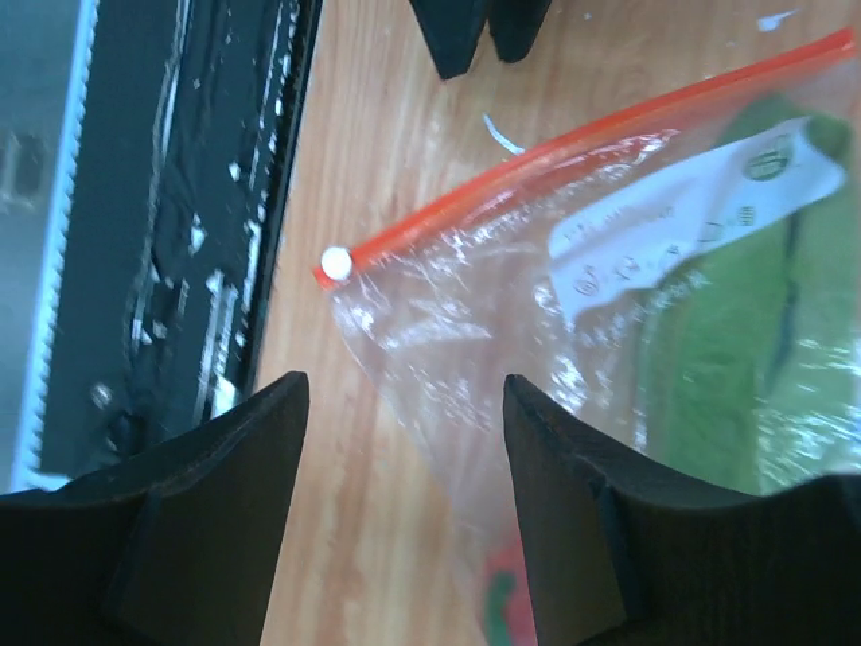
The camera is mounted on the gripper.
Find the left/right offset of the white label located at (x=724, y=194) relative to the tips of the gripper. Answer in centimeters. Roughly is fine. Answer: Right: 13 cm
Tell me the gap between the fingertips and the bag located at (x=655, y=263). Answer in centimeters. Roughly is fine. Answer: 14 cm
How far must I push the gripper forward so the fingertips line up with the white label located at (x=724, y=194), in centimeters? Roughly is fine. Answer: 10 cm
